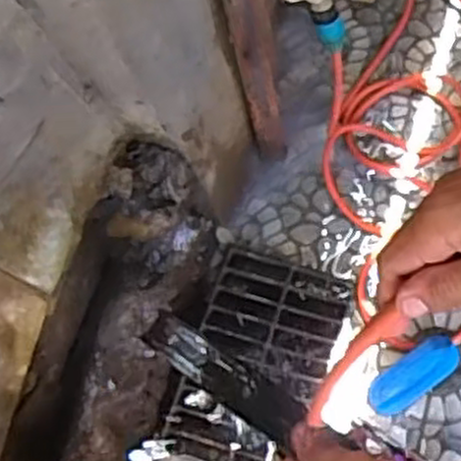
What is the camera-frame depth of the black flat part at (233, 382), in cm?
59.0
